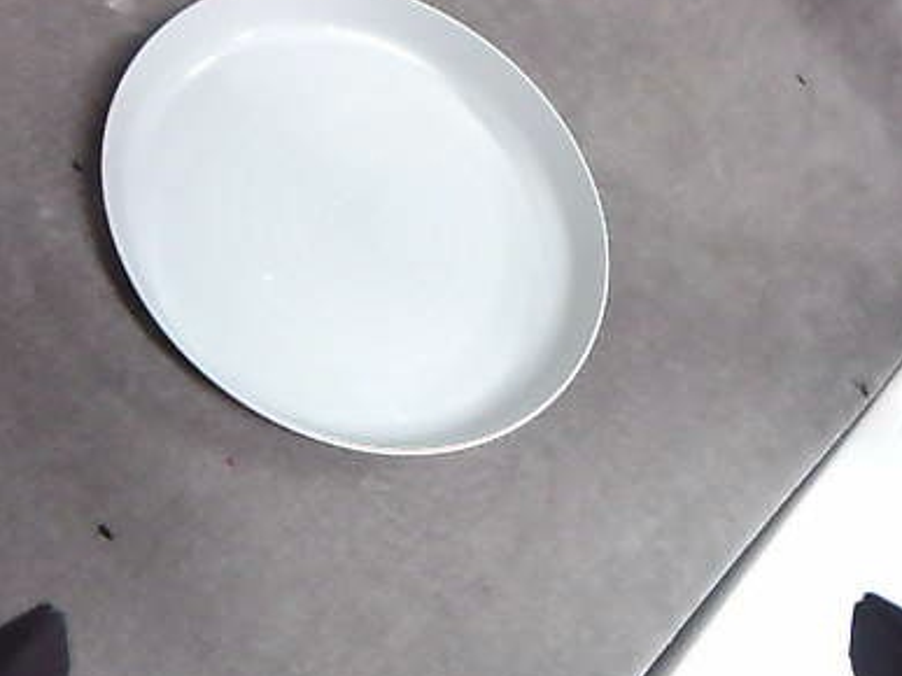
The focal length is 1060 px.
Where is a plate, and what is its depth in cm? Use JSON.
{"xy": [355, 210], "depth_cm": 38.6}
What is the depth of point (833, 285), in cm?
48.3
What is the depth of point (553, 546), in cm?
37.6
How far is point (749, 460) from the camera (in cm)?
42.6
